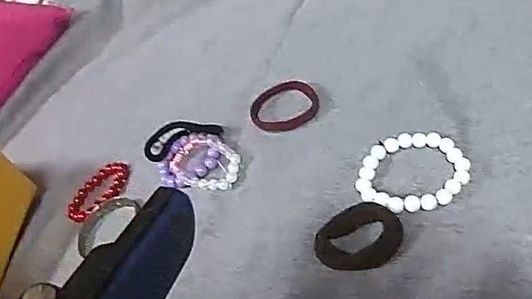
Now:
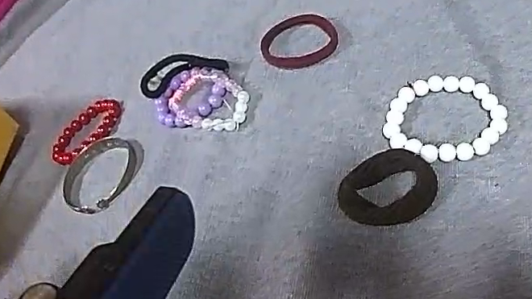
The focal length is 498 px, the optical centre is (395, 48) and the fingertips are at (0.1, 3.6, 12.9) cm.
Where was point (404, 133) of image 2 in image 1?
[374, 188]
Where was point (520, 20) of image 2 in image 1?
[489, 75]
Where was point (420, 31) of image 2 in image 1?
[395, 92]
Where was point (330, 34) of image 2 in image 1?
[313, 99]
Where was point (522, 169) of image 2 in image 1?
[482, 216]
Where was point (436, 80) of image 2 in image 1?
[405, 138]
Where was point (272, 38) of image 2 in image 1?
[261, 104]
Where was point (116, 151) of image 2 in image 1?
[124, 210]
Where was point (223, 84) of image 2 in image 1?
[217, 147]
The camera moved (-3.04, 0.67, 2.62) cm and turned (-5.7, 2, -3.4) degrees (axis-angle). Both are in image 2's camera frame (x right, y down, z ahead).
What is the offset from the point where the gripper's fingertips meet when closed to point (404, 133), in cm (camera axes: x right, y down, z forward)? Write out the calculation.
Match in image 1: (374, 188)
Lens distortion: small
With the camera's turn undone = (374, 188) rotated by (5.7, -2, 3.4) degrees = (351, 134)
Parallax in x = 351 - 404 = -53 px
Pixels from centre = 351 - 395 = -44 px
Depth = (focal length · move right - pixels from centre · move ahead) / parallax = (498 · (-3.04) - (-44) · 2.62) / (-53) = (-1513.92 - (-115.28)) / (-53) = -1398.64 / (-53) = 26.4 cm
Right of the camera = (x - centre x) · depth / focal length = (404 - 395) · 26.4 / 498 = 0.5 cm
Down from the camera = (y - centre y) · depth / focal length = (133 - 48) · 26.4 / 498 = 4.5 cm
Offset = (right, down, depth) - fingertips = (0.5, 4.5, 26.4) - (0.1, 3.6, 12.9) = (0.4, 0.9, 13.5) cm
Between the fingers? no
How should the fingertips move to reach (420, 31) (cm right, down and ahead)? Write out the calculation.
Match in image 1: (395, 92)
Lens distortion: small
With the camera's turn undone = (395, 92) rotated by (5.7, -2, 3.4) degrees = (377, 42)
Parallax in x = 377 - 420 = -43 px
Pixels from centre = 377 - 395 = -18 px
Depth = (focal length · move right - pixels from centre · move ahead) / parallax = (498 · (-3.04) - (-18) · 2.62) / (-43) = (-1513.92 - (-47.16)) / (-43) = -1466.76 / (-43) = 34.1 cm
Right of the camera = (x - centre x) · depth / focal length = (420 - 395) · 34.1 / 498 = 1.7 cm
Down from the camera = (y - centre y) · depth / focal length = (31 - 48) · 34.1 / 498 = -1.2 cm
Offset = (right, down, depth) - fingertips = (1.7, -1.2, 34.1) - (0.1, 3.6, 12.9) = (1.6, -4.8, 21.2) cm
Between the fingers? no
